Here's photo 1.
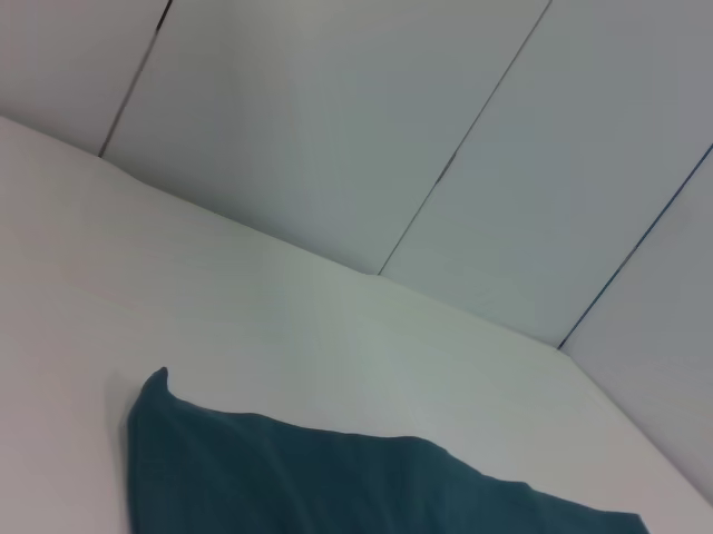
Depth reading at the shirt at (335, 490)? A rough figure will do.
456 millimetres

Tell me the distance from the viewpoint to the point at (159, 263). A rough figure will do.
634 millimetres

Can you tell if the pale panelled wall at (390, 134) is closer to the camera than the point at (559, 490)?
no

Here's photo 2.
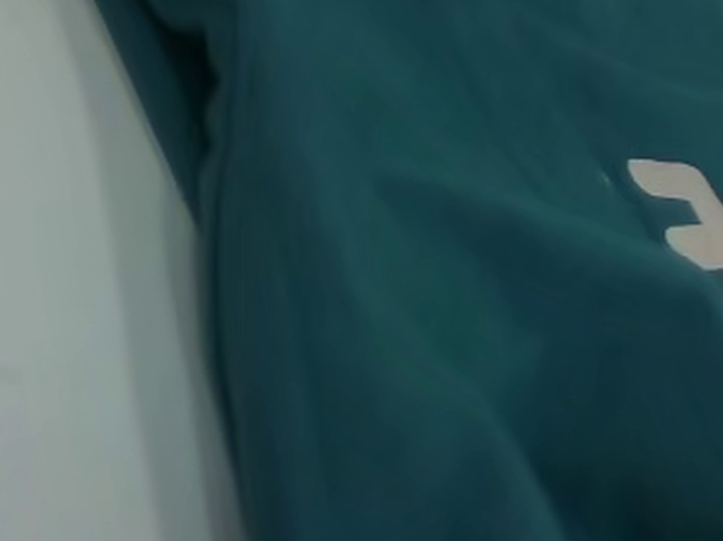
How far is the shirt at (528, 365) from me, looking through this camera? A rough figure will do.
278 millimetres

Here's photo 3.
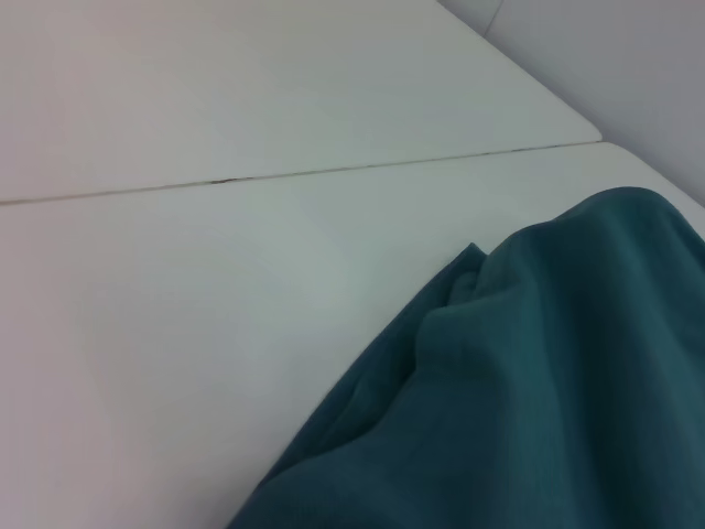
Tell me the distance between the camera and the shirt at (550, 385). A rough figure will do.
250 millimetres

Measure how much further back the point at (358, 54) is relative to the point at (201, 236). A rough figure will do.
258 millimetres

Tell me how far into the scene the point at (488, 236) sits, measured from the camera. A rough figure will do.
428 millimetres

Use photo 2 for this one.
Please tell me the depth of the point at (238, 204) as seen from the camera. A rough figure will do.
269 millimetres

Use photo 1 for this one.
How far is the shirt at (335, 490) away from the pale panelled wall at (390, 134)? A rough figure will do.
513 millimetres

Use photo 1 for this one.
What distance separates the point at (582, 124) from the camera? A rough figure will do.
926 millimetres

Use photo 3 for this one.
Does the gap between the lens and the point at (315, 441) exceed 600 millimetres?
no

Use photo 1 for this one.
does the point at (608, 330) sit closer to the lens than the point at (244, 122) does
no

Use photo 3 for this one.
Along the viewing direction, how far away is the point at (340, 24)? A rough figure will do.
611 millimetres

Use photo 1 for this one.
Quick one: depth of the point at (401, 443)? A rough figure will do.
555 millimetres

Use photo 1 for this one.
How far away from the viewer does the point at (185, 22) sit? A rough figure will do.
724 millimetres

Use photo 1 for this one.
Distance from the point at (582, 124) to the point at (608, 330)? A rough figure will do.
339 millimetres

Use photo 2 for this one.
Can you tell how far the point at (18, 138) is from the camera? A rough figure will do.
266 millimetres

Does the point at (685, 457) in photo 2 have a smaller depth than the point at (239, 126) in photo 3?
yes

